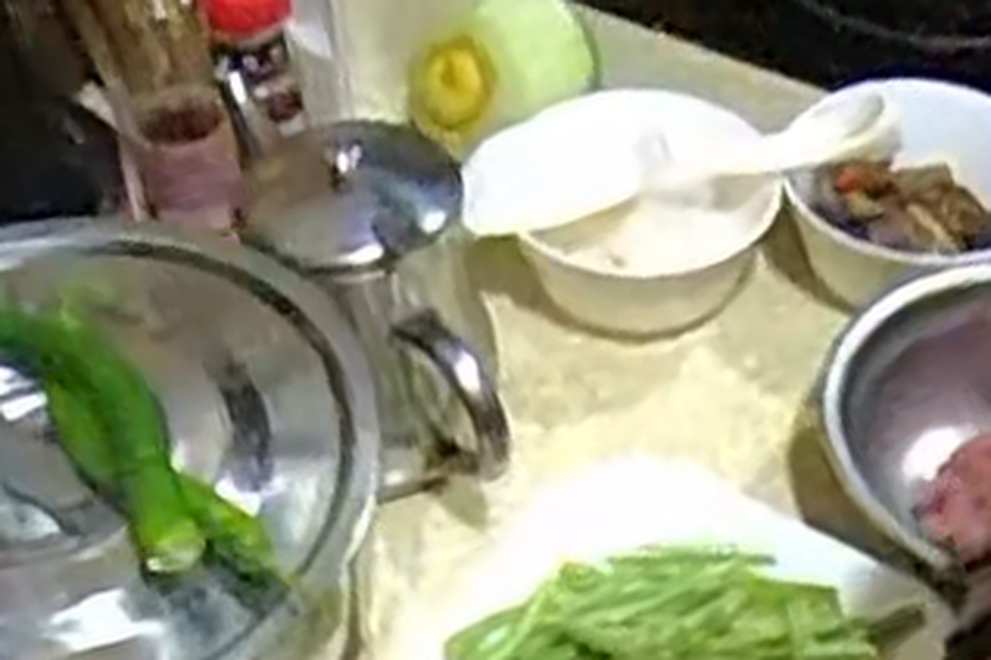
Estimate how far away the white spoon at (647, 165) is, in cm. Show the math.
Opposite edges: (462, 197), (885, 101)
True span across the view ≈ 19.2 cm
Span in the image = √((885 - 462)² + (197 - 101)²) = 434 px
Focal length ≈ 1740 px
Distance = focal length · true span / span in the image = 1740 · 19.2 / 434 = 77.0 cm
